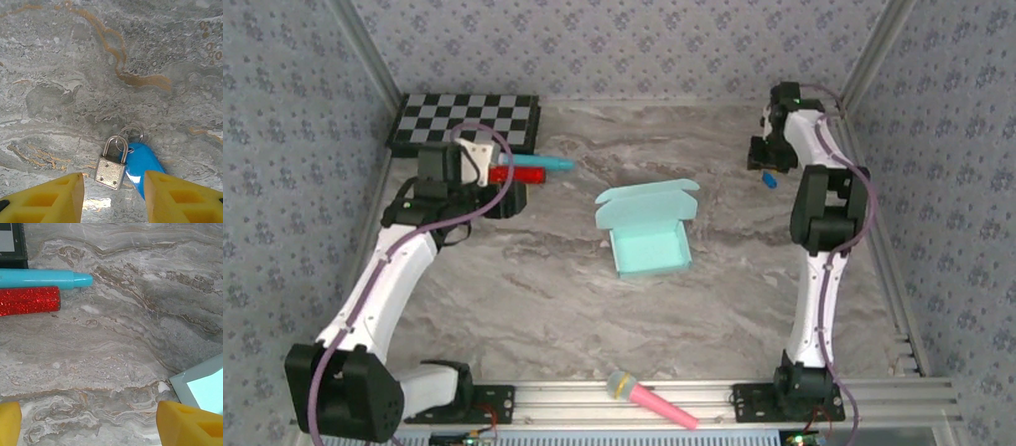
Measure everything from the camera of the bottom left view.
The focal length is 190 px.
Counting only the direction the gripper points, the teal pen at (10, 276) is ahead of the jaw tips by 0.228 m.
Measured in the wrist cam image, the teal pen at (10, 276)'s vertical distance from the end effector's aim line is 0.035 m up.
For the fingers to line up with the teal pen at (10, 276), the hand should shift 0.116 m left.
